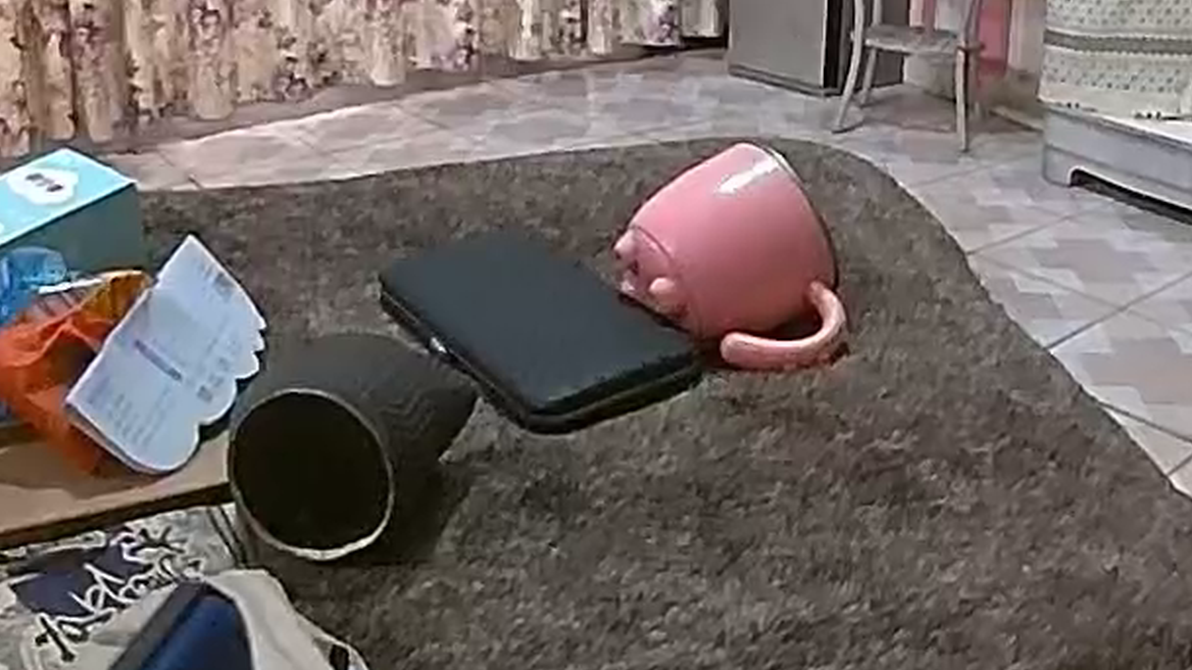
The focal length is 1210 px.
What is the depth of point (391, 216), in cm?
61.1
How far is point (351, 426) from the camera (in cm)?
35.2
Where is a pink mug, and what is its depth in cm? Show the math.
Pixel: (720, 247)
Edge pixels: (666, 318), (822, 228)
Apparent size = √((822 - 666)² + (318 - 228)²) = 180 px
Actual size ≈ 7.4 cm
Depth = focal length · actual size / apparent size = 1210 · 7.4 / 180 = 49.7 cm
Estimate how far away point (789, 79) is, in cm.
310.3
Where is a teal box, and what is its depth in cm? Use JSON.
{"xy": [67, 204], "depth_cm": 51.2}
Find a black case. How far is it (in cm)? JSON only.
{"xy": [524, 318], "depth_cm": 50.2}
